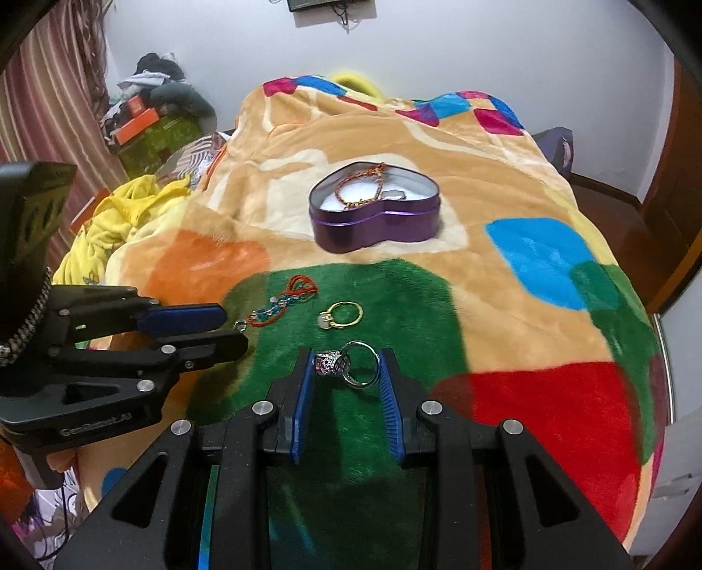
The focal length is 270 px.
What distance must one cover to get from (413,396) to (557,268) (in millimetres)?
160

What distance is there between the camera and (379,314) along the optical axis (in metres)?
0.153

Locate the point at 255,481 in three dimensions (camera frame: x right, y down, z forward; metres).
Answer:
(-0.021, 0.045, 0.050)

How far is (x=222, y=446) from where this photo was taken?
6.4 centimetres

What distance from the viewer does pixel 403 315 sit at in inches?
5.83

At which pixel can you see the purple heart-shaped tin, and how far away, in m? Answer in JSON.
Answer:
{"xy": [374, 218], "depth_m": 0.182}

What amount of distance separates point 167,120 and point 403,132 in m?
1.652

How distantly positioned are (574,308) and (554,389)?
6.5 centimetres

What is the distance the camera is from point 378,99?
0.662 metres

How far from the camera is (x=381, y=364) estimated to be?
0.360ft

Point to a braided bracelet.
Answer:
(359,188)

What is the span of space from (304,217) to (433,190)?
0.115 meters

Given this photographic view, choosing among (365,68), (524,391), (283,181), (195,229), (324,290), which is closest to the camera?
(524,391)

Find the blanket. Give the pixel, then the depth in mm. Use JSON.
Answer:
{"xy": [527, 206], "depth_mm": 200}

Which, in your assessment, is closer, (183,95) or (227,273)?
(227,273)

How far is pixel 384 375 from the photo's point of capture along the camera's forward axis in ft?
0.328

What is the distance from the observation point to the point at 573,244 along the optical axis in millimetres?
167

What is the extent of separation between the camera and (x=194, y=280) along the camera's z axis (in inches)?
6.66

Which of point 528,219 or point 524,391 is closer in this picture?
point 524,391

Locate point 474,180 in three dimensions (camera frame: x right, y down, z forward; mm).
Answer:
(133, -110, 234)

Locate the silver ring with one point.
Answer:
(349, 366)
